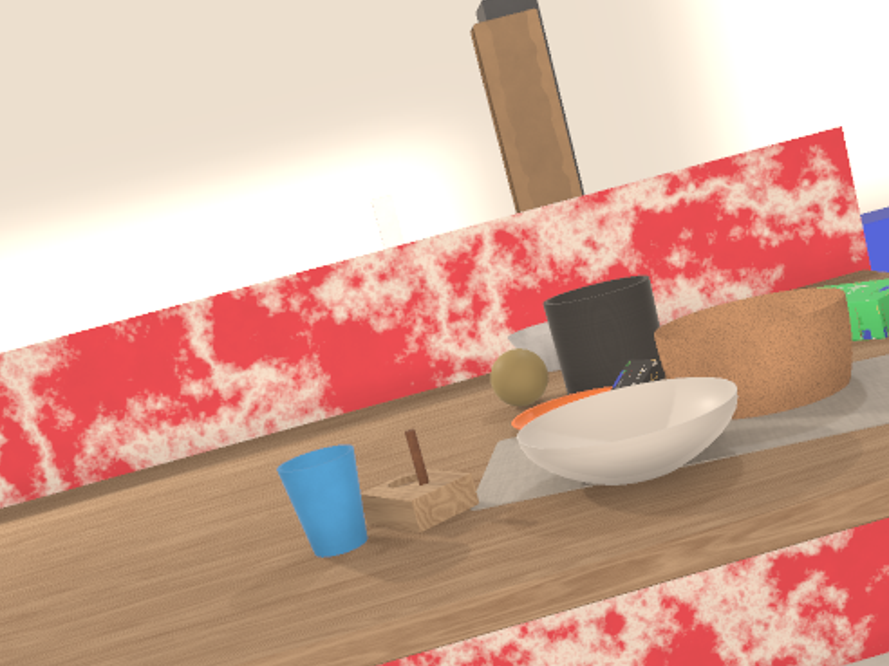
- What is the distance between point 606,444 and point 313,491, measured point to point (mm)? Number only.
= 252
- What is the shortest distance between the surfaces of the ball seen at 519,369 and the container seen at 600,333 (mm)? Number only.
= 16
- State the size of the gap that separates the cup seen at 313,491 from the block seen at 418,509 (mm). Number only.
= 15
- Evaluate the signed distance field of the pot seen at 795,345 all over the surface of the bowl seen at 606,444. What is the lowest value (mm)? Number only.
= 20
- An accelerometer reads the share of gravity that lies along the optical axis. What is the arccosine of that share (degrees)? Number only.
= 83
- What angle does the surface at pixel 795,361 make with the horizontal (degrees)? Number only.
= 84
